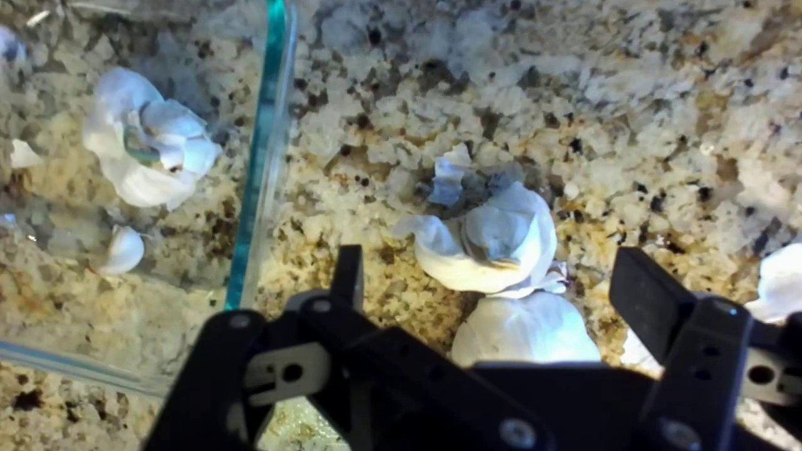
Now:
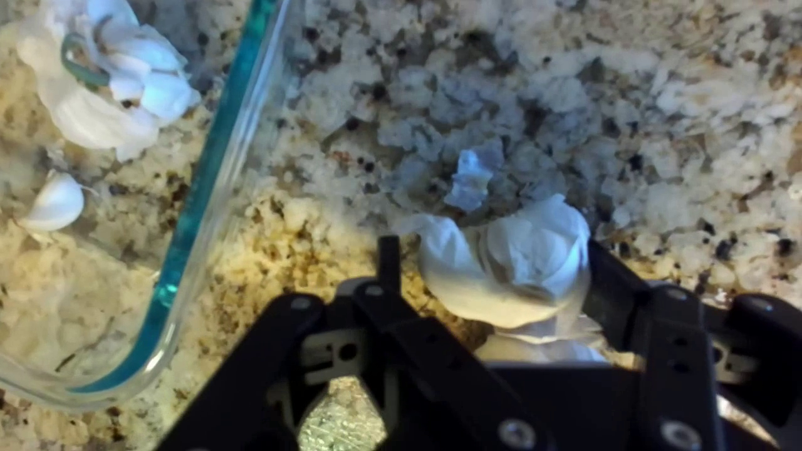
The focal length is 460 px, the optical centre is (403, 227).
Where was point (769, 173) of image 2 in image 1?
[683, 137]
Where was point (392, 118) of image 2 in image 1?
[377, 140]
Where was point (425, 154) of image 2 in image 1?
[408, 165]
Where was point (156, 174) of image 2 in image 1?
[197, 214]
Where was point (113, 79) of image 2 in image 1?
[162, 154]
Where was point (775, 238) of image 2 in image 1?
[696, 187]
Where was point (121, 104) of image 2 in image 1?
[170, 170]
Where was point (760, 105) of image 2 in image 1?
[667, 84]
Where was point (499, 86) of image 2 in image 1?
[458, 101]
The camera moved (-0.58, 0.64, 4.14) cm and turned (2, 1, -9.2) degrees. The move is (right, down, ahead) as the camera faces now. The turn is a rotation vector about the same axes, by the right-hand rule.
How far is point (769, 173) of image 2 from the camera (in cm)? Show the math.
In image 1: (683, 137)
Lens distortion: small
Corrected for the turn = (683, 137) rotated by (-2, -1, 9.2) degrees = (680, 199)
Disparity in x = 680 − 769 = -89 px
Pixels from centre = 680 − 403 = 277 px
Depth = (focal length × move right − pixels from centre × move ahead) / disparity = (460 × (-0.58) − 277 × 4.14) / (-89) = (-266.8 − 1146.78) / (-89) = -1413.58 / (-89) = 15.9 cm
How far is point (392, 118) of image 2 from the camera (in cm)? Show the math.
In image 1: (377, 140)
Lens distortion: small
Corrected for the turn = (377, 140) rotated by (-2, -1, 9.2) degrees = (382, 153)
Disparity in y = 153 − 118 = 35 px
Pixels from centre = 153 − 227 = -74 px
Depth = (focal length × move down − pixels from centre × move ahead) / disparity = (460 × 0.64 − (-74) × 4.14) / 35 = (294.4 − (-306.36)) / 35 = 600.76 / 35 = 17.2 cm
